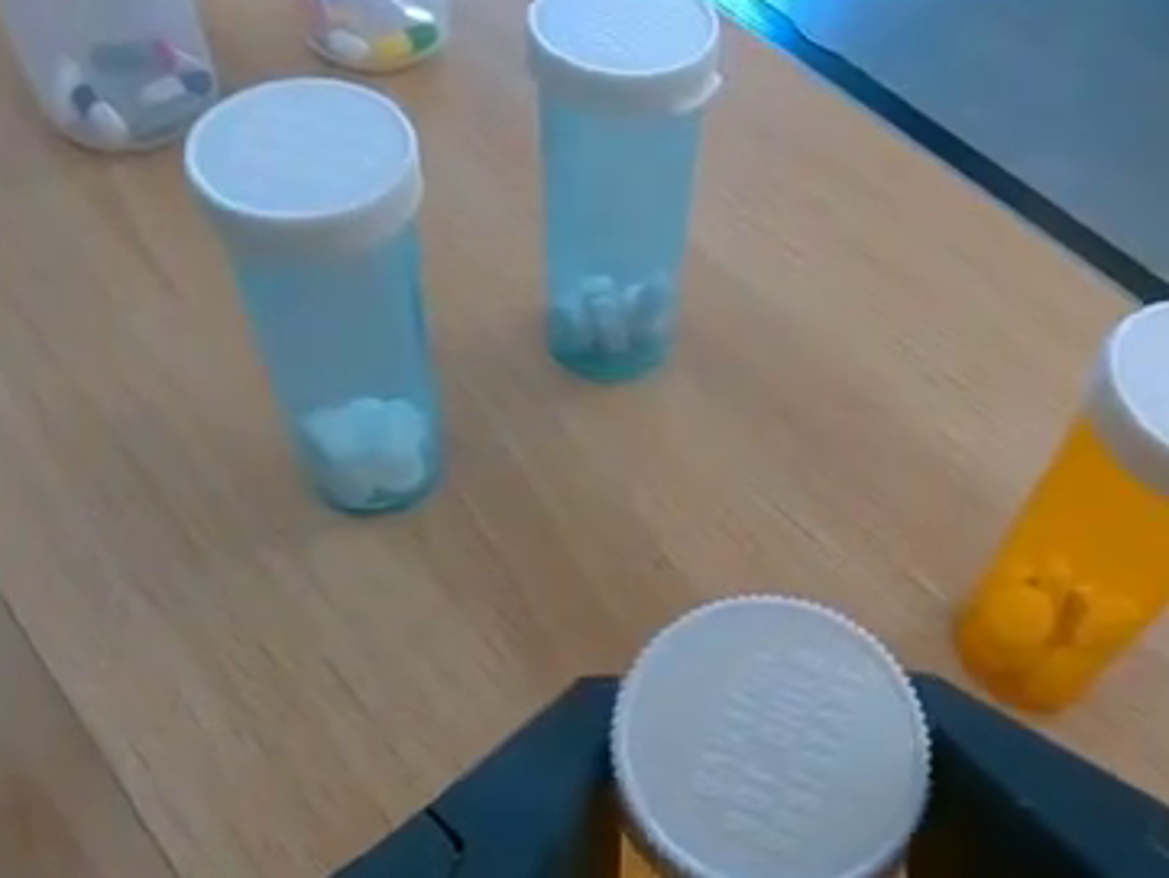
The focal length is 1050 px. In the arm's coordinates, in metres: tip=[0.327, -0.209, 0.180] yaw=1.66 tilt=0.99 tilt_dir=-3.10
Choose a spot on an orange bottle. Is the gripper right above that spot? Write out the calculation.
Orange bottle: pixel (756, 785)
Where the gripper would land: (773, 712)
Error right in the picture: about -0.005 m
Error up in the picture: about -0.016 m
Picture right, in the arm's axes = (cos(yaw), sin(yaw)) = (cos(1.66), sin(1.66)) = (-0.089, 0.996)
Picture up, in the arm's axes = (-sin(yaw), cos(yaw)) = (-0.996, -0.089)
Move = error right * picture right + error up * picture up = -0.005 * (-0.089, 0.996) + (-0.016) * (-0.996, -0.089) = (0.016, -0.004) m
New position = tip + move = (0.327, -0.209) + (0.016, -0.004) = (0.343, -0.213) m
Distance to move = sqrt(0.016^2 + (-0.004)^2) = 0.016 m
Lined up (within 0.02 m)? 0.016 < 0.02, so yes
